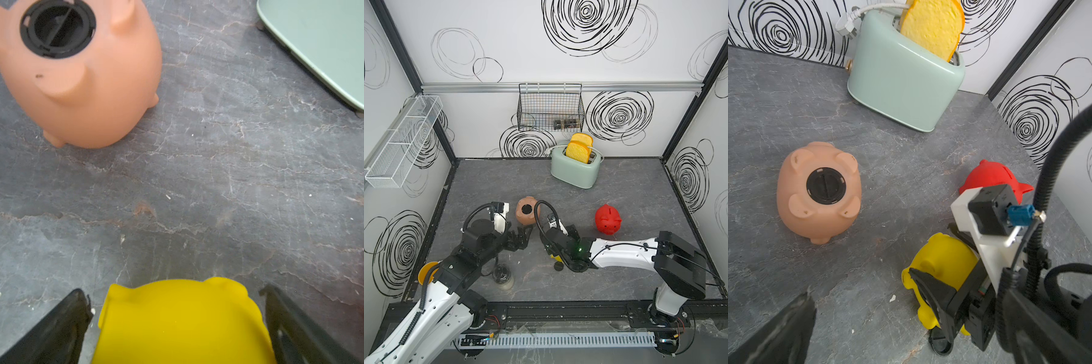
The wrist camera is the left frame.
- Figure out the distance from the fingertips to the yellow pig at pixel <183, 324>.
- 1.5 cm
